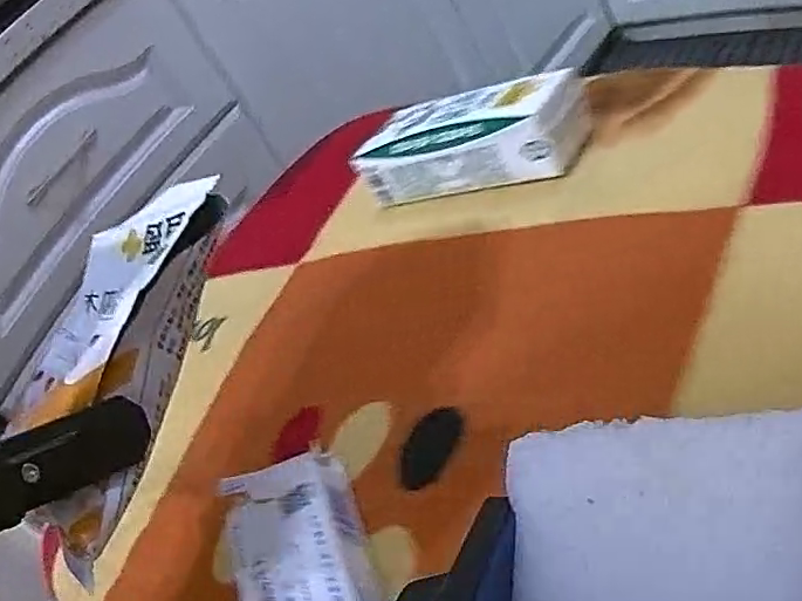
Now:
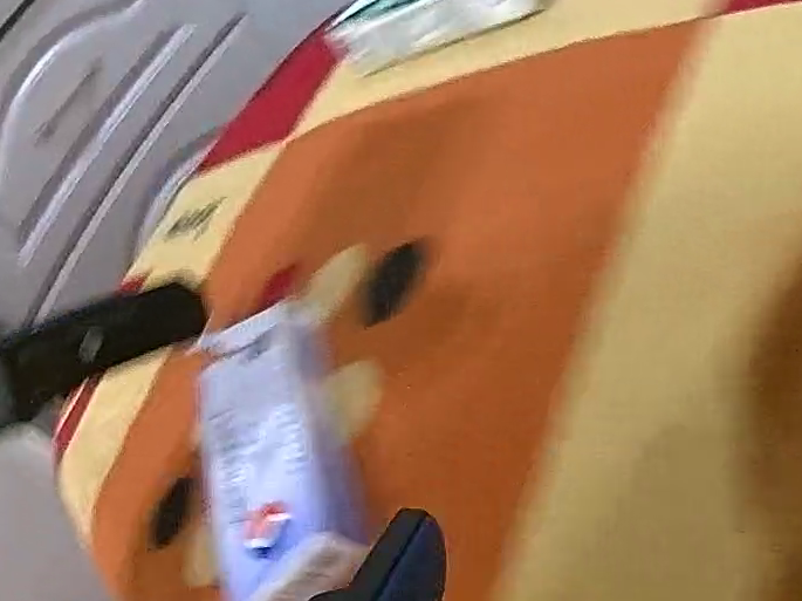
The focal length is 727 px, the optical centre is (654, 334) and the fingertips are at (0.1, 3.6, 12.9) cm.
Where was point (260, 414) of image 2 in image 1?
[300, 573]
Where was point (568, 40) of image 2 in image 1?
[599, 211]
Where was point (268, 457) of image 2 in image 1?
out of view
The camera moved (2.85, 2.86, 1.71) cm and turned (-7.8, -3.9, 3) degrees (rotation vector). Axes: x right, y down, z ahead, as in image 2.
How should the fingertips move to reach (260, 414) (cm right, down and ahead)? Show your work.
Match in image 1: (300, 573)
Lens distortion: large, but it has little effect on this depth
With the camera's turn undone = (300, 573) rotated by (7.8, 3.9, -3) degrees = (380, 478)
Disparity in x = 380 − 260 = 120 px
Pixels from centre = 380 − 654 = -274 px
Depth = (focal length × move right − pixels from centre × move ahead) ÷ disparity = (727 × 2.85 − (-274) × 1.71) ÷ 120 = (2071.95 − (-468.54)) ÷ 120 = 2540.49 ÷ 120 = 21.2 cm
Right of the camera ≈ -12.9 cm
Down from the camera ≈ 2.6 cm
From the fingertips = (right, down, depth) − fingertips = (-12.9, 2.6, 21.2) − (0.1, 3.6, 12.9) = (-13.0, -1.0, 8.3) cm
Between the fingers? no
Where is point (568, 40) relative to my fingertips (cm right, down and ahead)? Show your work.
Match in image 1: (599, 211)
Lens distortion: too large to triangulate
Depth by eye ≈ 28.5 cm
Right of the camera ≈ -3.6 cm
Down from the camera ≈ -12.3 cm
From the fingertips = (right, down, depth) − fingertips = (-3.6, -12.3, 28.5) − (0.1, 3.6, 12.9) = (-3.7, -15.9, 15.6) cm
Between the fingers? no
